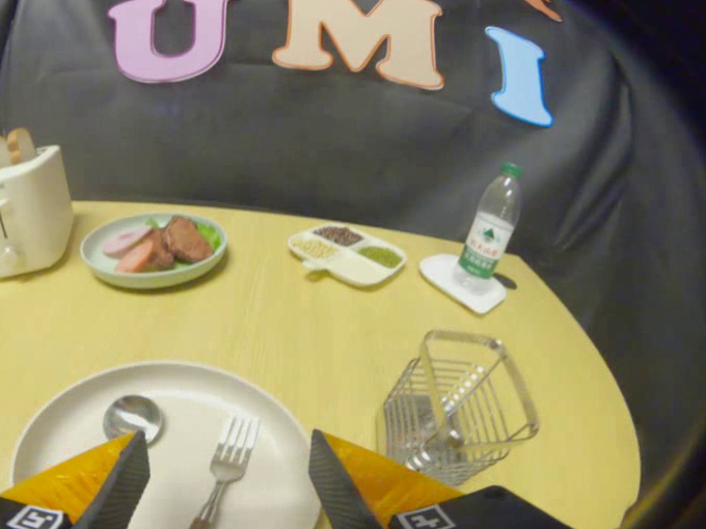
Figure out the depth difference between the point at x=264, y=134 and the closer white coaster at pixel x=463, y=282
A rough figure will do. 4 inches
Figure out the depth difference between the point at x=280, y=102 and the closer point at x=130, y=259
A rough figure will do. 9 inches
Figure out the depth difference between the point at x=271, y=203 and the closer point at x=222, y=410
A rough figure will do. 19 inches
Quick one: depth of the point at x=443, y=154? A rough figure will do. 26 inches
Is the point at x=382, y=161 less than 61 inches away from where the picture was taken? Yes or no? yes
